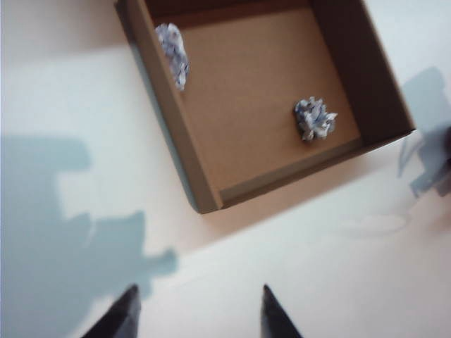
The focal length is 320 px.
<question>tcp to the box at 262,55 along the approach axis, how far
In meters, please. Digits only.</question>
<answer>0.282</answer>
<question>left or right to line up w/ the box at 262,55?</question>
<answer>right</answer>
